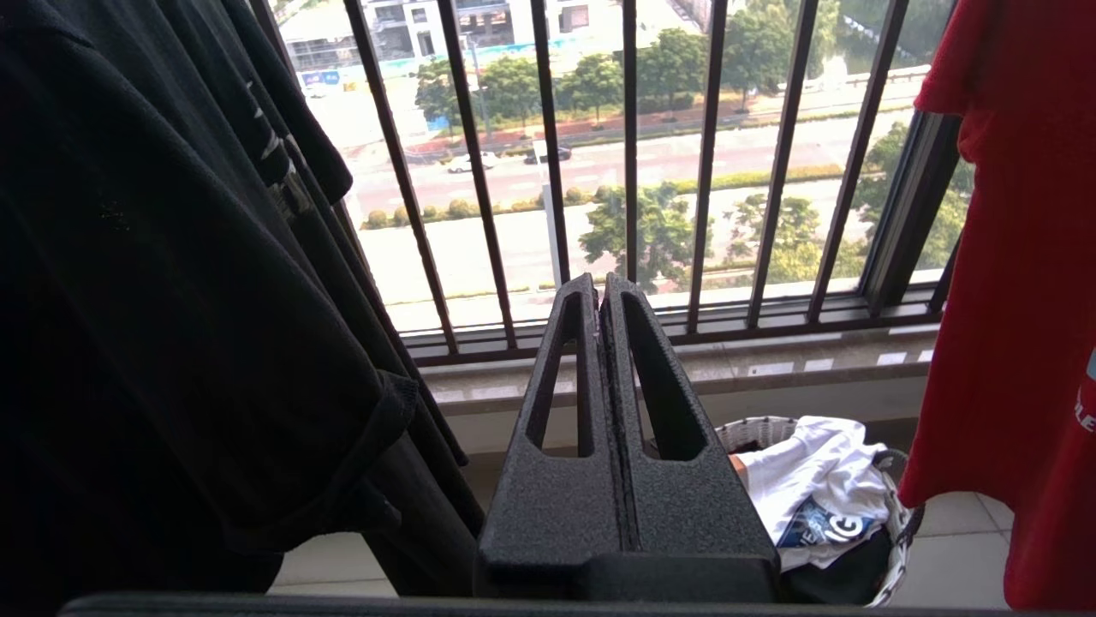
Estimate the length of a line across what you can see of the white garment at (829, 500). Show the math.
True size ≈ 21.2 cm
Endpoints: (796, 424), (850, 547)
Apparent size = √((850 − 796)² + (547 − 424)²) = 134 px
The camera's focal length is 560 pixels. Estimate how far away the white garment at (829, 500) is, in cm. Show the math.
Depth = focal length × true size ÷ apparent size = 560 × 21.2 ÷ 134 = 88.6 cm
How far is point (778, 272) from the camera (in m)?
1.162
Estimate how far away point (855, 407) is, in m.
1.248
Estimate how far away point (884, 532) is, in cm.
85.0
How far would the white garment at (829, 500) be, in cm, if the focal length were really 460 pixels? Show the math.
Depth = focal length × true size ÷ apparent size = 460 × 21.2 ÷ 134 = 72.8 cm
